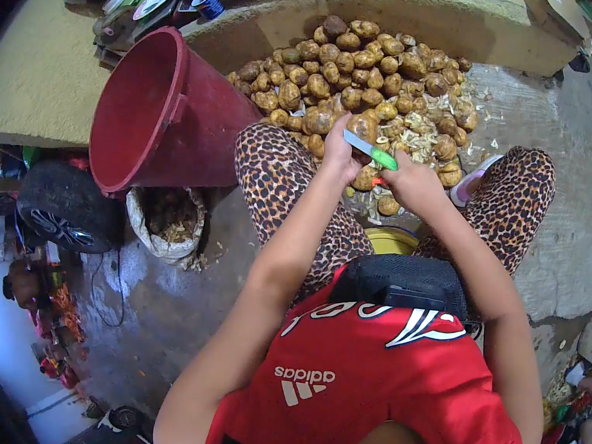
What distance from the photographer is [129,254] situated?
3.761 feet

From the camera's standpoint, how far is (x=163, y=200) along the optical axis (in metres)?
0.916

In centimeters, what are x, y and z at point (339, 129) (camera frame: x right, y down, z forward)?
(6.4, -14.1, 33.9)

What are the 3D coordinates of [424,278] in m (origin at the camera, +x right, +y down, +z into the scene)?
(0.165, 0.074, 0.274)

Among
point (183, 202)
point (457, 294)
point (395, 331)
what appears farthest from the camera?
point (183, 202)

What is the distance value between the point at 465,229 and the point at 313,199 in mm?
237

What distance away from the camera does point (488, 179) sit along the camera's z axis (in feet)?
1.137

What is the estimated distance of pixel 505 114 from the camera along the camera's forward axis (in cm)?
55.3

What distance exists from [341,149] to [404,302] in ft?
0.749

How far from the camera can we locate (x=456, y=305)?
0.848 feet

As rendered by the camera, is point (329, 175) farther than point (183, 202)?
No

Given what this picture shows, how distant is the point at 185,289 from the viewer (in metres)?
1.012

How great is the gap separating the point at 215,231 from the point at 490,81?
1270mm

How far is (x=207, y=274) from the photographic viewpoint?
0.987 meters

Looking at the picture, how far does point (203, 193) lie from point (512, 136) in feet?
4.038

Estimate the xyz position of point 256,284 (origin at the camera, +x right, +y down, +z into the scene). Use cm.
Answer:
(-5.6, 8.7, 32.8)

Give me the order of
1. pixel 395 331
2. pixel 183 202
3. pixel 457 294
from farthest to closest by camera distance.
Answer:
pixel 183 202
pixel 457 294
pixel 395 331

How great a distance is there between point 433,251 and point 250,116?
26.37 inches

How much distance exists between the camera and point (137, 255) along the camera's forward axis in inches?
44.06

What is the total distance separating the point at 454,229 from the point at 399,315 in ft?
0.552

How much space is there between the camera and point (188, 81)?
1.347ft

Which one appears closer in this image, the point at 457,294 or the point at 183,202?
the point at 457,294

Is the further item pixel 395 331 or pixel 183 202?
pixel 183 202
